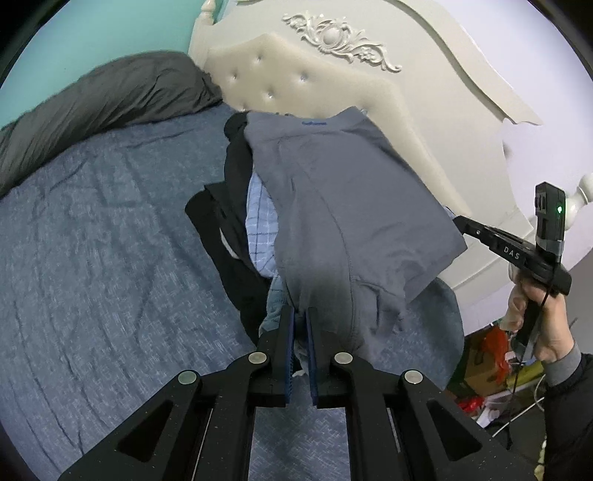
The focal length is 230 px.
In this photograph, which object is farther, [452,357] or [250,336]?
[452,357]

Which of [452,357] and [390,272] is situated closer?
[390,272]

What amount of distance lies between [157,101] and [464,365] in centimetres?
191.2

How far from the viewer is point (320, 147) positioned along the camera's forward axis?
224mm

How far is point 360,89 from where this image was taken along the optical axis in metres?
0.41

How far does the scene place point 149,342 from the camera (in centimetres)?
29.1

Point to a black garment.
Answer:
(238, 206)

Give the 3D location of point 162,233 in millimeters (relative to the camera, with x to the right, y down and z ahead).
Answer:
(-273, -35, 402)

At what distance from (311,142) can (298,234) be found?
5.09 inches

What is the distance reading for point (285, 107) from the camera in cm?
56.0

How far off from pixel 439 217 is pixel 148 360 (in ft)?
1.49

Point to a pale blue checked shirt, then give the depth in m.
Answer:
(258, 225), 0.164 m

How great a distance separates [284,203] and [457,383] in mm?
1446

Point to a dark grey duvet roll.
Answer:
[96,107]

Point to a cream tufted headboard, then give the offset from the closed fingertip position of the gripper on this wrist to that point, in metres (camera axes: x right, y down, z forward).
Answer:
(334, 88), offset (0.088, -0.431, 0.318)

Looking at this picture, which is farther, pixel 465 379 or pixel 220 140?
pixel 465 379

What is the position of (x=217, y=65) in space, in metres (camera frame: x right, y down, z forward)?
(-0.307, -0.702, 0.607)

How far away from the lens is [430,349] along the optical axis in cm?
43.0

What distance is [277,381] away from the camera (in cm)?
6.4

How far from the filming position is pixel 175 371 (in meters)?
0.28

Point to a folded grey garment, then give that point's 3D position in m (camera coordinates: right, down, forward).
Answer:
(344, 192), at (0.040, -0.050, 0.192)

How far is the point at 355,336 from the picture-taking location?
130mm
